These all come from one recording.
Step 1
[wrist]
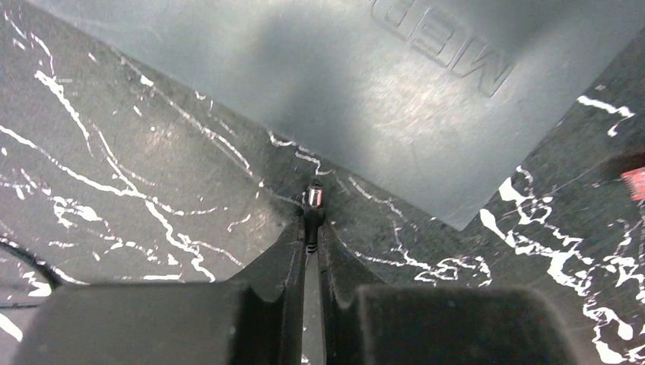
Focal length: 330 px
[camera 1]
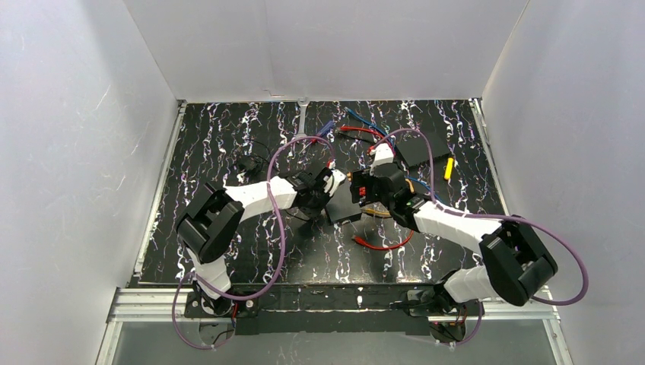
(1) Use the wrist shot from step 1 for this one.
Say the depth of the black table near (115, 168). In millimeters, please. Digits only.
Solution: 137
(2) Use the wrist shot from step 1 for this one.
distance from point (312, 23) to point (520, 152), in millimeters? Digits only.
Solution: 80
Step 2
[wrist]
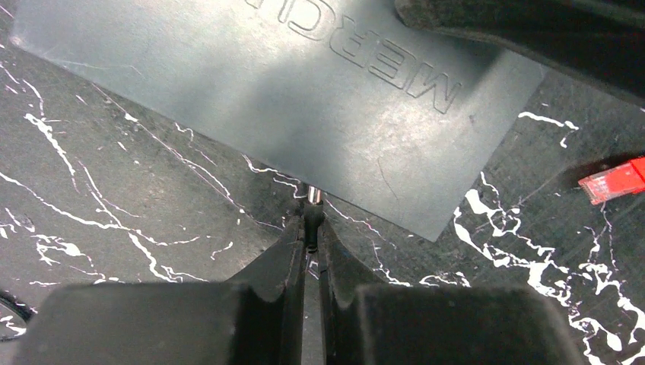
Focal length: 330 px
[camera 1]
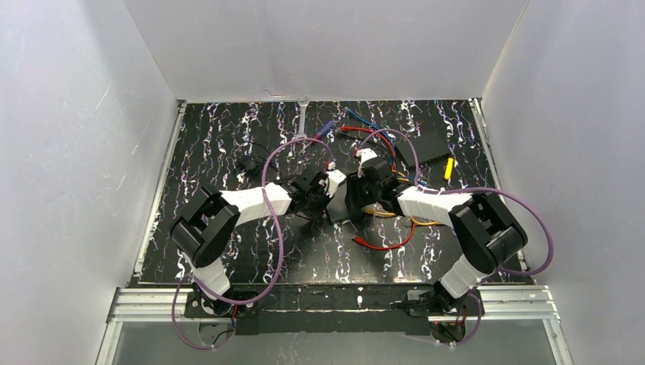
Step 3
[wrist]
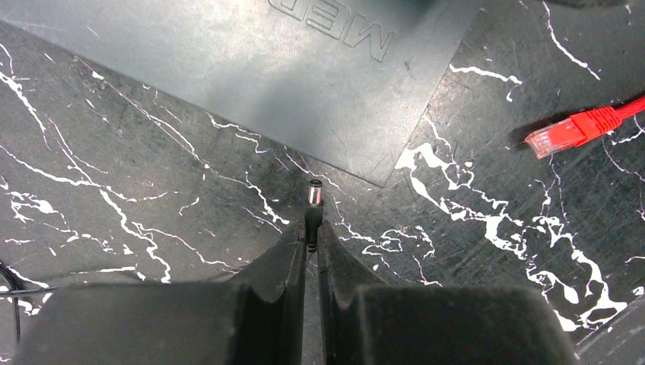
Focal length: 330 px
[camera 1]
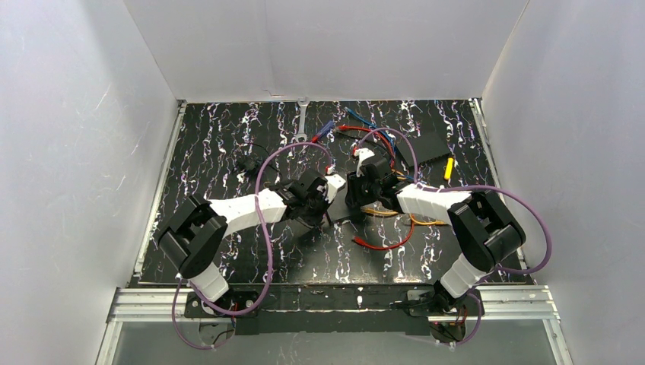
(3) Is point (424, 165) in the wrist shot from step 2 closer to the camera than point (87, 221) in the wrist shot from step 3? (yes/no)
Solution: yes
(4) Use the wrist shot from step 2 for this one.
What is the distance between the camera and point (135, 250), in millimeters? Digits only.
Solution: 149
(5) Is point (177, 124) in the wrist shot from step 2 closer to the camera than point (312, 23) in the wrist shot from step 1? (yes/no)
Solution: no
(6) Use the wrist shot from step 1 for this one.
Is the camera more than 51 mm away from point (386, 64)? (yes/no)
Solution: yes
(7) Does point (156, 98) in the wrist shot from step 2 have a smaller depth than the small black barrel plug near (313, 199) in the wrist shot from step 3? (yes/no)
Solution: yes
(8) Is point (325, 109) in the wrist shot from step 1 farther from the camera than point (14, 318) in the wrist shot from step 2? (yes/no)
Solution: no
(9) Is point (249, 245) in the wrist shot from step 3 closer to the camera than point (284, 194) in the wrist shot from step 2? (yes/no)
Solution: no
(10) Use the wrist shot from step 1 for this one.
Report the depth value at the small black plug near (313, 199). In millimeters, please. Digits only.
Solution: 140
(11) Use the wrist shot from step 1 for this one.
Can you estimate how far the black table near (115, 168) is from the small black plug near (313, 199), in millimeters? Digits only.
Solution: 84
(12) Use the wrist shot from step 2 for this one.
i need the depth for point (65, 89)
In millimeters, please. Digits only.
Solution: 127
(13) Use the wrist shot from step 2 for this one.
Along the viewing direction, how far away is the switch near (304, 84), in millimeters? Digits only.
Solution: 108
